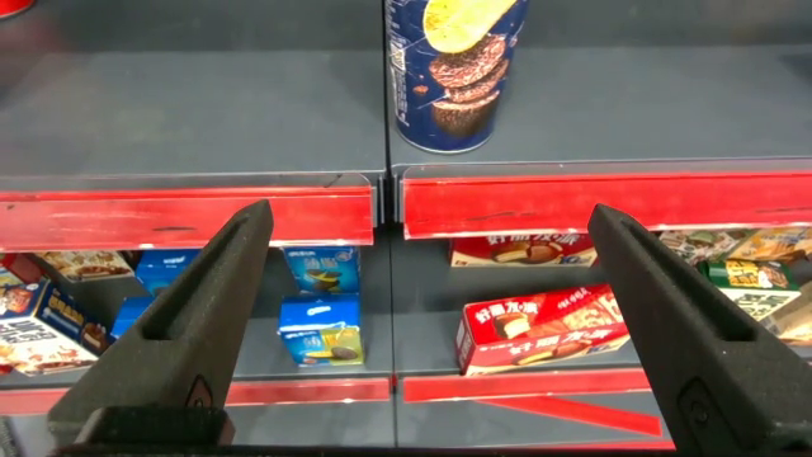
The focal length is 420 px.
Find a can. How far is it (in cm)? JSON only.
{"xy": [452, 36], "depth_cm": 20.8}
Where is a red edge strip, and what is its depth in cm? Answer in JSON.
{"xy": [371, 389], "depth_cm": 55.0}
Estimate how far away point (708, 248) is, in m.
0.528
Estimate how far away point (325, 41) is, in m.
0.331
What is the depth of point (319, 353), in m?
0.518
